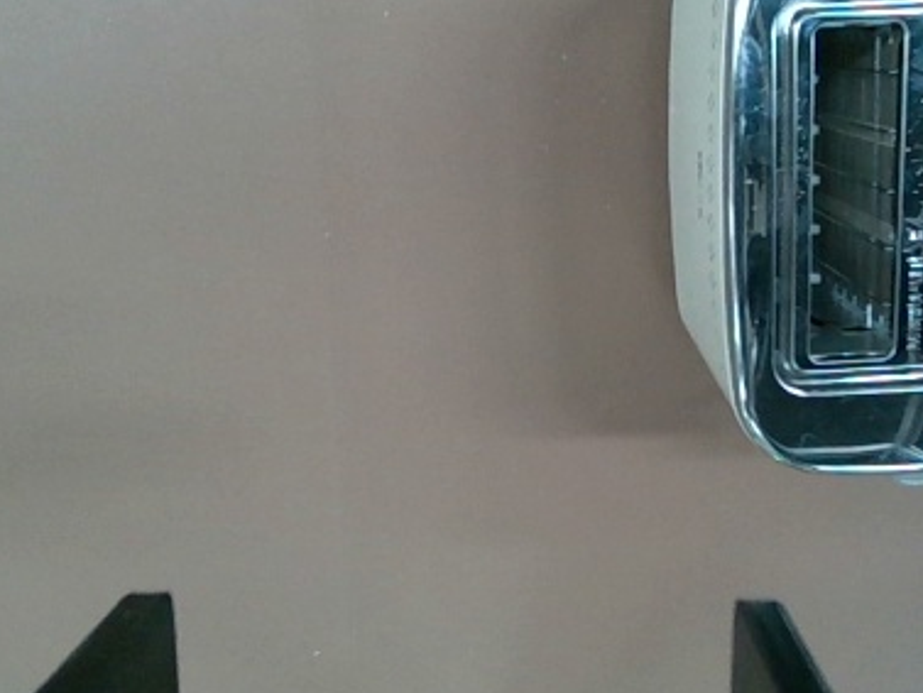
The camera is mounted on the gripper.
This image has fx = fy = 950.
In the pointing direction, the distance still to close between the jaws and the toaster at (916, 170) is 8.9 inches.
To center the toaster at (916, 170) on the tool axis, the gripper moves 6.7 inches to the right and 3.0 inches up.
